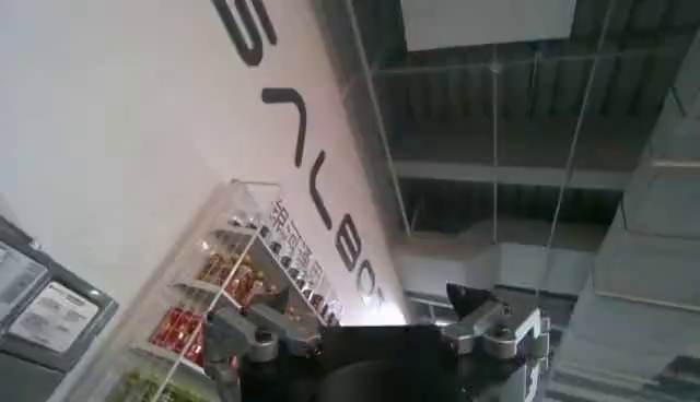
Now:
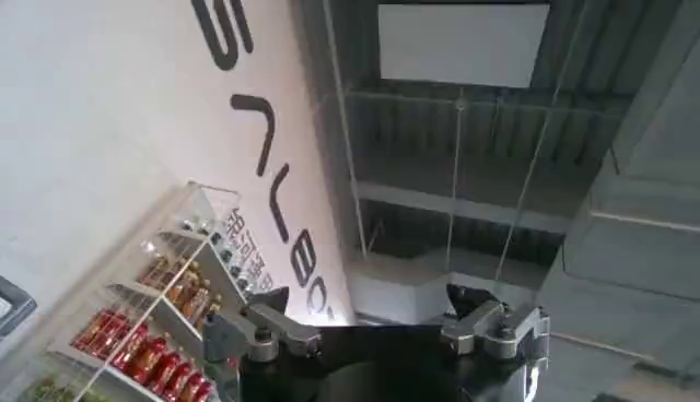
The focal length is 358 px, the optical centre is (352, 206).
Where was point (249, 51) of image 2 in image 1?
[274, 43]
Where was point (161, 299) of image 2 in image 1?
[221, 294]
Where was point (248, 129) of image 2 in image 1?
[281, 121]
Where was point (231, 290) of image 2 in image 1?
[283, 279]
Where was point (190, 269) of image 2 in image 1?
[244, 263]
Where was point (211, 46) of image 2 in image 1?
[237, 43]
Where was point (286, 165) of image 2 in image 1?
[321, 152]
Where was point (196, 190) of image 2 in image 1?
[240, 187]
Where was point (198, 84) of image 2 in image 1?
[229, 83]
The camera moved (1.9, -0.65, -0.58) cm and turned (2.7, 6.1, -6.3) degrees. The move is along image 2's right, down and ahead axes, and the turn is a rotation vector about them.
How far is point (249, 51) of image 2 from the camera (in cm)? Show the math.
In image 1: (274, 43)
Lens distortion: small
With the camera's turn undone = (274, 43) rotated by (-2.7, -6.1, 6.3) degrees = (253, 49)
Disparity in x = 253 - 249 = 4 px, too small to triangulate
Depth ≈ 198.6 cm
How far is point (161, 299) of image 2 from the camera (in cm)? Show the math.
In image 1: (221, 294)
Lens distortion: small
With the camera's turn undone = (221, 294) rotated by (-2.7, -6.1, 6.3) degrees = (163, 299)
Disparity in x = 163 - 161 = 2 px, too small to triangulate
Depth ≈ 138.2 cm
